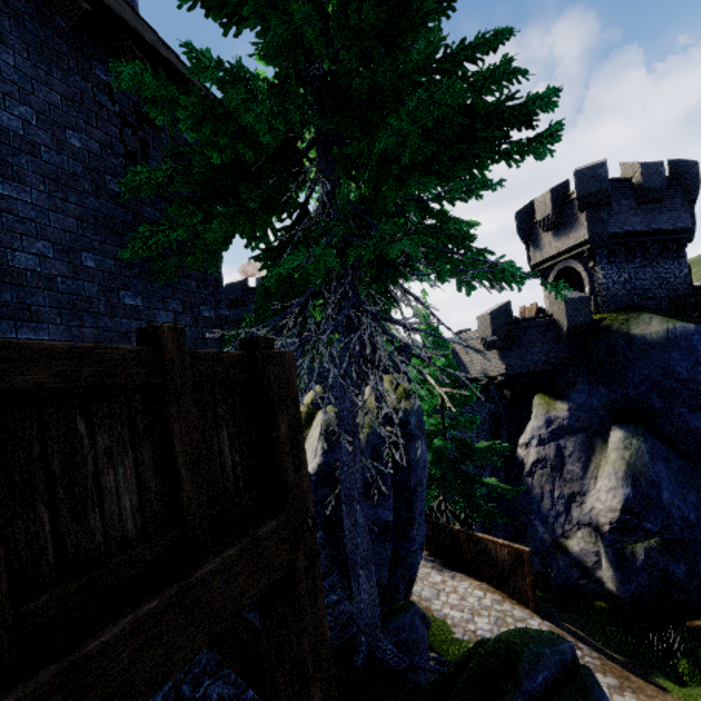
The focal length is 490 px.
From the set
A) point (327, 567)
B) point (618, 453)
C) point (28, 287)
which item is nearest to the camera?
point (28, 287)

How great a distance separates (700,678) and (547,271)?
20130 mm

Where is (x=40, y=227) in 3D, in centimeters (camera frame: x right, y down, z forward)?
(-341, -133, 564)

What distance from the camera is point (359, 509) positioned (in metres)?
5.53

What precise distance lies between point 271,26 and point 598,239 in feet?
71.4

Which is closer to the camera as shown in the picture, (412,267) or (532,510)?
(412,267)

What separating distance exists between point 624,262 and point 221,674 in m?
24.4

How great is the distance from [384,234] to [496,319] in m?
20.4

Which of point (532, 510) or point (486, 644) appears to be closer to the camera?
point (486, 644)

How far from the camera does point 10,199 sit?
535 cm

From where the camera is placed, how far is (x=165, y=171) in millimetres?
6195

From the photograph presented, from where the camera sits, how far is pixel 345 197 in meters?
5.85

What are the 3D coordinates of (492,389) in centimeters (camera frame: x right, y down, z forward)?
(765, 217, 2620)

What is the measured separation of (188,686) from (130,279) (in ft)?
16.9

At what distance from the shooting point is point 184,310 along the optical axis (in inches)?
310

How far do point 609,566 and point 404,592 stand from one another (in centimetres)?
1118

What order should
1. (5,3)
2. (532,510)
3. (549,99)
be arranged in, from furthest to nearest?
1. (532,510)
2. (5,3)
3. (549,99)

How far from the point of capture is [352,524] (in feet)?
18.0

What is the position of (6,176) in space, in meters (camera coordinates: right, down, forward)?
(-3.57, -1.79, 5.37)

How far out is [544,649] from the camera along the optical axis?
4.40 meters

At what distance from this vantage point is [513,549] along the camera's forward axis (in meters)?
15.2

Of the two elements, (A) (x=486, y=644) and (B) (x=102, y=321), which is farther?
(B) (x=102, y=321)

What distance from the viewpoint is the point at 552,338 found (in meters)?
22.8
